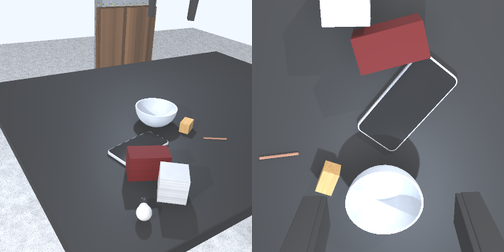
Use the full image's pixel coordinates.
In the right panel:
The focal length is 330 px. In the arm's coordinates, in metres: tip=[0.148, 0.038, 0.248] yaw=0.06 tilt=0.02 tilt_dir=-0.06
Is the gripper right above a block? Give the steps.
Block: at (390, 44)
Going straight down, the gripper lands at: (381, 53)
Gap right in the image ≈ 0.011 m
Gap up in the image ≈ 0.010 m
Image right, in the arm's axes = (cos(yaw), sin(yaw)) = (cos(0.06), sin(0.06)) = (0.998, 0.060)
Image up, in the arm's axes = (-sin(yaw), cos(yaw)) = (-0.060, 0.998)
Move = gap right · image right + gap up · image up = 0.011 · (0.998, 0.060) + 0.010 · (-0.060, 0.998) = (0.010, 0.011) m
Goal = tip + move = (0.148, 0.038) + (0.010, 0.011) = (0.158, 0.049) m
Length of the move = √(0.010² + 0.011²) = 0.015 m
Lined up (within 0.02 m)? 0.015 < 0.02, so yes
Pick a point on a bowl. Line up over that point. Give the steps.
Bowl: at (384, 200)
Going straight down, the gripper lands at: (381, 53)
Gap right in the image ≈ -0.003 m
Gap up in the image ≈ -0.249 m
Image right, in the arm's axes = (cos(yaw), sin(yaw)) = (cos(0.06), sin(0.06)) = (0.998, 0.060)
Image up, in the arm's axes = (-sin(yaw), cos(yaw)) = (-0.060, 0.998)
Move = gap right · image right + gap up · image up = -0.003 · (0.998, 0.060) + (-0.249) · (-0.060, 0.998) = (0.012, -0.249) m
Goal = tip + move = (0.148, 0.038) + (0.012, -0.249) = (0.160, -0.211) m
Length of the move = √(0.012² + (-0.249)²) = 0.249 m
Lined up before the move (within 0.02 m)? 0.249 ≥ 0.02, so no
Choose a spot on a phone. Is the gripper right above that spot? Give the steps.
Phone: at (406, 102)
Going straight down, the gripper lands at: (381, 53)
Gap right in the image ≈ 0.033 m
Gap up in the image ≈ -0.083 m
Image right, in the arm's axes = (cos(yaw), sin(yaw)) = (cos(0.06), sin(0.06)) = (0.998, 0.060)
Image up, in the arm's axes = (-sin(yaw), cos(yaw)) = (-0.060, 0.998)
Move = gap right · image right + gap up · image up = 0.033 · (0.998, 0.060) + (-0.083) · (-0.060, 0.998) = (0.038, -0.081) m
Goal = tip + move = (0.148, 0.038) + (0.038, -0.081) = (0.186, -0.043) m
Length of the move = √(0.038² + (-0.081)²) = 0.089 m
Lined up (within 0.02 m)? 0.089 ≥ 0.02, so no
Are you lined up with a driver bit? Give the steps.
Driver bit: at (279, 155)
Going straight down, the gripper lands at: (381, 53)
Gap right in the image ≈ -0.156 m
Gap up in the image ≈ -0.163 m
Image right, in the arm's axes = (cos(yaw), sin(yaw)) = (cos(0.06), sin(0.06)) = (0.998, 0.060)
Image up, in the arm's axes = (-sin(yaw), cos(yaw)) = (-0.060, 0.998)
Move = gap right · image right + gap up · image up = -0.156 · (0.998, 0.060) + (-0.163) · (-0.060, 0.998) = (-0.146, -0.172) m
Goal = tip + move = (0.148, 0.038) + (-0.146, -0.172) = (0.002, -0.134) m
Length of the move = √((-0.146)² + (-0.172)²) = 0.226 m
Lined up (within 0.02 m)? 0.226 ≥ 0.02, so no
